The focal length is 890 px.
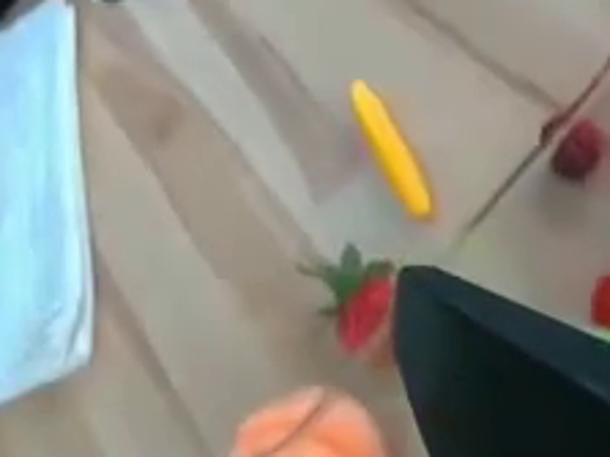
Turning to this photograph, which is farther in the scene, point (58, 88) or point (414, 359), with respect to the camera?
point (58, 88)

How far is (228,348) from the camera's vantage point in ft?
1.260

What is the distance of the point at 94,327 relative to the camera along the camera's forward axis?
42.6 centimetres

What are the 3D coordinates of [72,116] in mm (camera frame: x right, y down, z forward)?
(-128, -62, 478)

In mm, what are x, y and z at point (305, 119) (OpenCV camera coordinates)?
(-1, -49, 405)

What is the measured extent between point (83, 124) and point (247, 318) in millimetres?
166

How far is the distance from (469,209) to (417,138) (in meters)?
0.039

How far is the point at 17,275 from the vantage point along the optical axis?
0.453m

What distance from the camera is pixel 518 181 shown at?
0.348 m

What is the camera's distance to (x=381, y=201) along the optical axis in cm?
37.3

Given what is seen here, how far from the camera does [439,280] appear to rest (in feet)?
0.352

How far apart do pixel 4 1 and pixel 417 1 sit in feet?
0.959

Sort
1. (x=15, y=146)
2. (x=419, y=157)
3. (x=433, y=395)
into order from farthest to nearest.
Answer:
1. (x=15, y=146)
2. (x=419, y=157)
3. (x=433, y=395)

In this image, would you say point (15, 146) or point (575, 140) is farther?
point (15, 146)

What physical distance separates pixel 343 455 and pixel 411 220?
0.325ft

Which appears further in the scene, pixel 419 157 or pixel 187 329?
pixel 187 329

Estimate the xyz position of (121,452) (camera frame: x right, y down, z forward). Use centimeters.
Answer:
(-8.1, 9.9, 39.3)

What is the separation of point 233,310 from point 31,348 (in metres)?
0.111

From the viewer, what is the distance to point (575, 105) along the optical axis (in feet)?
1.142

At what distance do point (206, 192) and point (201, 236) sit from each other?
2.2 centimetres

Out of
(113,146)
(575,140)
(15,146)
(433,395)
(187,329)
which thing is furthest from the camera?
(15,146)

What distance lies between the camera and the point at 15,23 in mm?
533

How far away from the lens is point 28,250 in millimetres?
455
